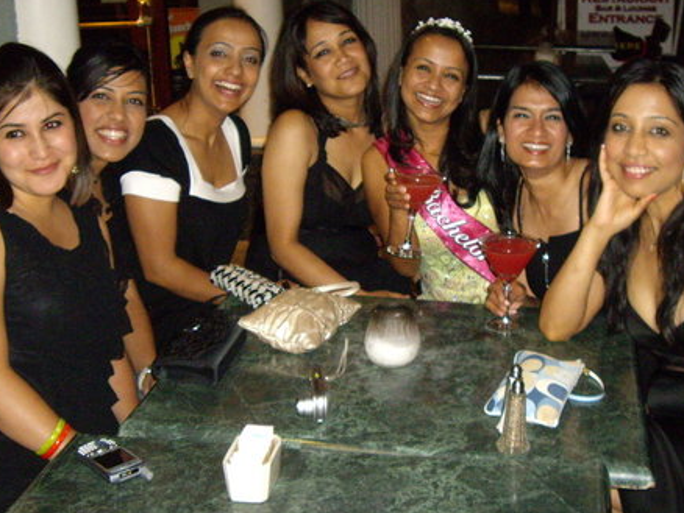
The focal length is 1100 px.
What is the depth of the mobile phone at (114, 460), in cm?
153.1
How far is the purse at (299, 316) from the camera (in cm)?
201.0
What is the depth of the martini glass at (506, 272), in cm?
197.9
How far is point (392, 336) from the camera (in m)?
1.817
